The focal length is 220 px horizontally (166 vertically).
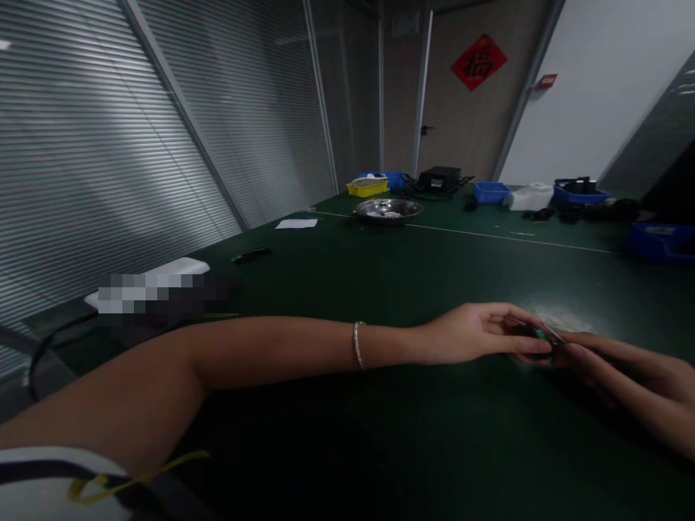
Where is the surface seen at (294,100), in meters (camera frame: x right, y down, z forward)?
(-0.383, -1.575, 1.616)

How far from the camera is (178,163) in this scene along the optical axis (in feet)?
4.21

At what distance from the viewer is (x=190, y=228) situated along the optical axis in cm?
156.2

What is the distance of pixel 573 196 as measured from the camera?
1.991 feet

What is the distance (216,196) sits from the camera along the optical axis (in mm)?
1535

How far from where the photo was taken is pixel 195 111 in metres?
1.18

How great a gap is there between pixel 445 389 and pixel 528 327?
0.400 ft

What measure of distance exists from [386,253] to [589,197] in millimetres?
675

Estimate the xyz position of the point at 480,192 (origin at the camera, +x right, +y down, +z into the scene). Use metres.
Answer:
(0.460, -0.312, 0.715)

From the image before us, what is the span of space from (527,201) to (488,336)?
0.67 meters

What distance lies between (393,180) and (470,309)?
0.89m

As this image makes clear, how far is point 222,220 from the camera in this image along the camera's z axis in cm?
167.4

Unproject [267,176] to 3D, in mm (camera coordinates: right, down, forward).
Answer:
(-611, -863, 1763)

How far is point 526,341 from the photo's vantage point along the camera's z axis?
20.0 centimetres

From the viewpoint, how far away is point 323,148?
206.3 cm

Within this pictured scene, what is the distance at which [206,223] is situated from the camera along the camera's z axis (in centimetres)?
161.4

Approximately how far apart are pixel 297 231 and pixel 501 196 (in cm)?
67.3

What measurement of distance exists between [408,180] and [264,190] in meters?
1.27
